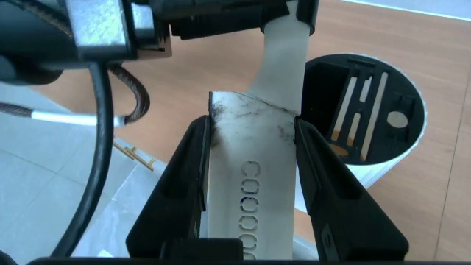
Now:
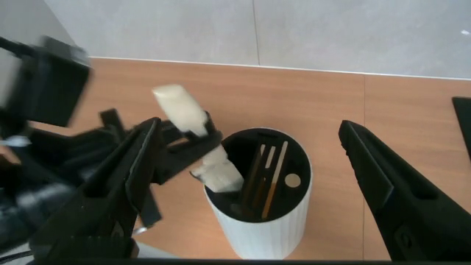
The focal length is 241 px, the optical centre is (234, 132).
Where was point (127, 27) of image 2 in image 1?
out of view
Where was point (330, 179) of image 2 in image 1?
hidden
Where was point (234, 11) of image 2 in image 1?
out of view
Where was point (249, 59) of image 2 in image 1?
out of view
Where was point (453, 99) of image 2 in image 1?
out of view
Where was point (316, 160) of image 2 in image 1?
hidden
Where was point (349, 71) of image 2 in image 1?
[453, 17]
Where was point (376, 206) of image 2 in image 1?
on the gripper
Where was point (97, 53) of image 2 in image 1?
out of view
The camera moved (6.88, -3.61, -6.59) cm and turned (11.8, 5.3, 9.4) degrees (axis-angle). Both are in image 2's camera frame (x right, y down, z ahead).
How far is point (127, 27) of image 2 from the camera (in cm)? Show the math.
Match in image 1: out of view, so can't triangulate
Depth ≈ 84.4 cm
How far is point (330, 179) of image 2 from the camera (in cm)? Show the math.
Match in image 1: hidden, so can't triangulate
Depth ≈ 52.0 cm
